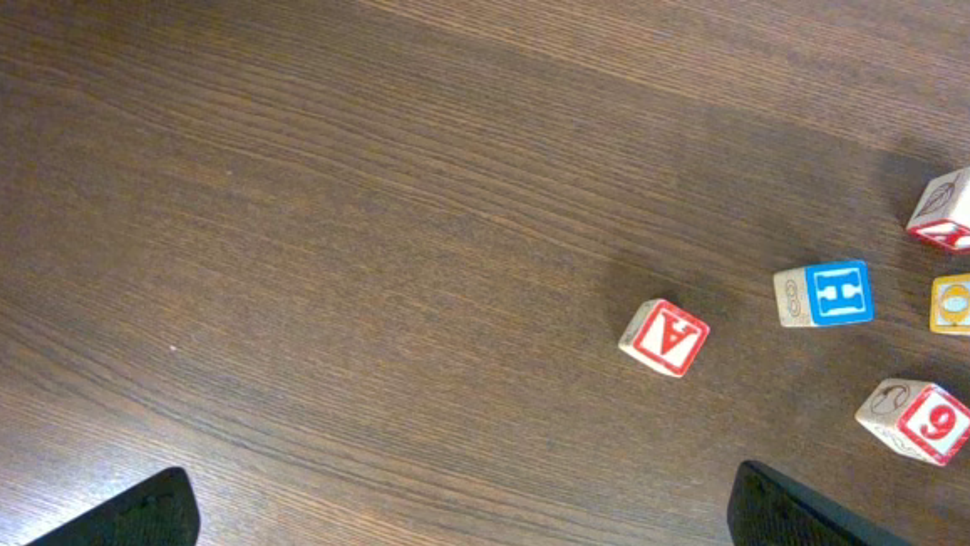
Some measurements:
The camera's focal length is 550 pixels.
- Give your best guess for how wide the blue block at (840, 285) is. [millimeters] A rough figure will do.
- 29 mm.
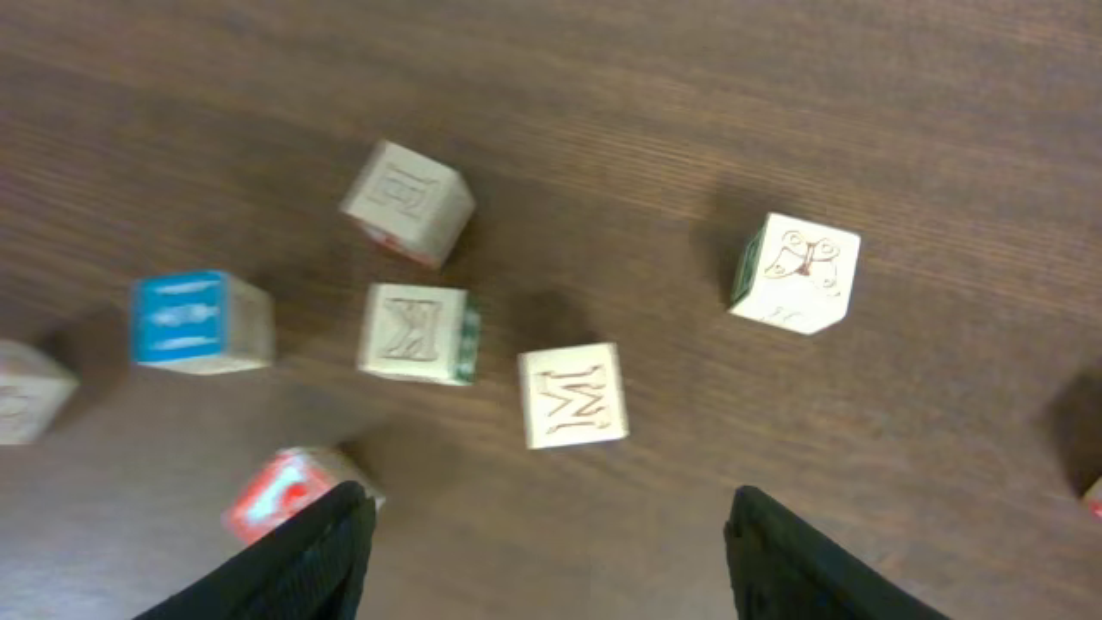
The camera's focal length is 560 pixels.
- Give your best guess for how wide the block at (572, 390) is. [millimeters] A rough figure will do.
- 31 mm.
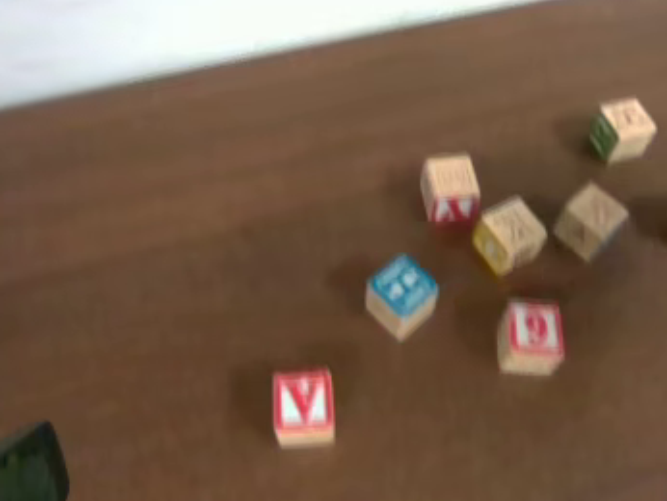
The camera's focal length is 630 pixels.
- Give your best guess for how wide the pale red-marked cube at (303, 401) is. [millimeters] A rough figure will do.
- 29 mm.
